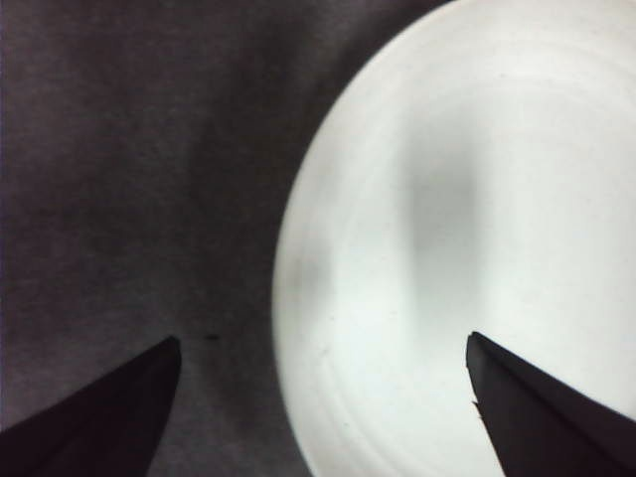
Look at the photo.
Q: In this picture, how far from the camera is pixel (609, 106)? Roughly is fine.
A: 17 centimetres
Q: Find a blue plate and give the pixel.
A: Not in frame
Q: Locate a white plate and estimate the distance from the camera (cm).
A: (477, 198), 16 centimetres
